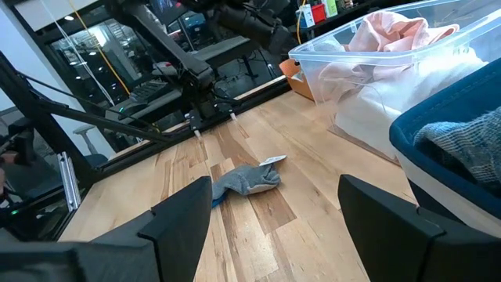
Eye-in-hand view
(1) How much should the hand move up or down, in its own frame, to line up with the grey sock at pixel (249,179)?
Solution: It's 14.1 cm down in the gripper's frame.
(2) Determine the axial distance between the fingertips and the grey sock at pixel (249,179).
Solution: Still 25.5 cm.
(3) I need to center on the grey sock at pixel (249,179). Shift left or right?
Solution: Going by the photo, left.
